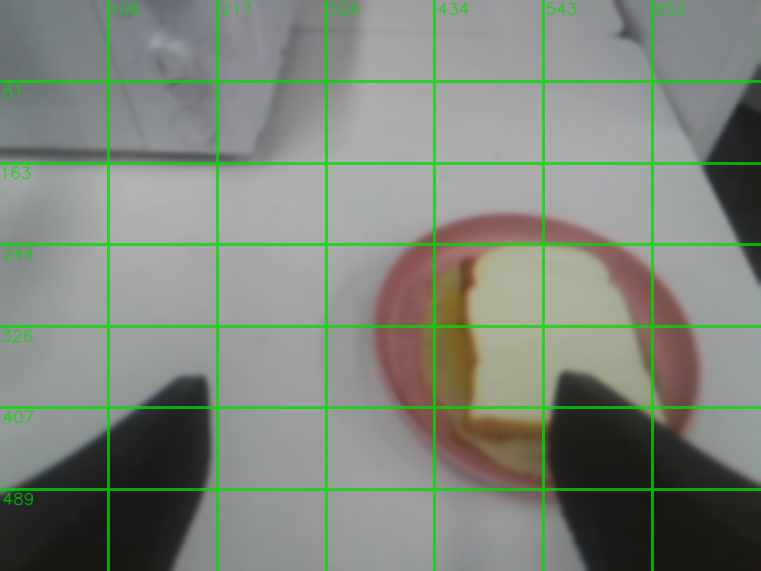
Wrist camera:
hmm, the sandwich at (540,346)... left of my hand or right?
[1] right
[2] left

[1] right

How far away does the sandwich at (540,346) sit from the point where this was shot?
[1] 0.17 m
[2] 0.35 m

[2] 0.35 m

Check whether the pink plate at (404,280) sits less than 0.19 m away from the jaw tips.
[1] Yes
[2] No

[2] No

